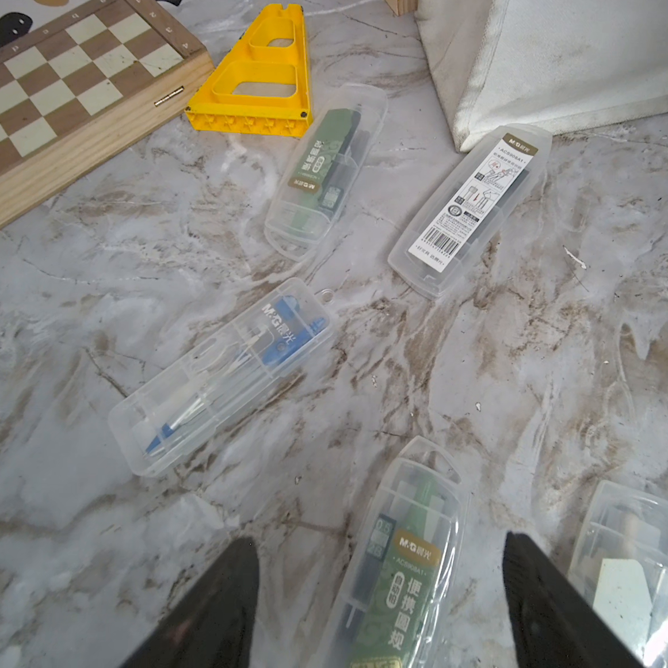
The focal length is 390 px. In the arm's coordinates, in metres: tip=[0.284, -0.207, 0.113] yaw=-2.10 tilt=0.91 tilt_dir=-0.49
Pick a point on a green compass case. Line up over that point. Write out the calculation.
Green compass case: pixel (406, 581)
Where the gripper would land: (392, 544)
Error right in the image ≈ 0.006 m
Error up in the image ≈ -0.014 m
Image right, in the arm's axes = (cos(yaw), sin(yaw)) = (cos(-2.10), sin(-2.10)) = (-0.505, -0.863)
Image up, in the arm's axes = (-sin(yaw), cos(yaw)) = (0.863, -0.505)
Move = error right · image right + error up · image up = 0.006 · (-0.505, -0.863) + (-0.014) · (0.863, -0.505) = (-0.015, 0.002) m
New position = tip + move = (0.284, -0.207) + (-0.015, 0.002) = (0.269, -0.205) m
Distance to move = √((-0.015)² + 0.002²) = 0.015 m
Lined up to begin with (within 0.02 m)? 0.015 < 0.02, so yes
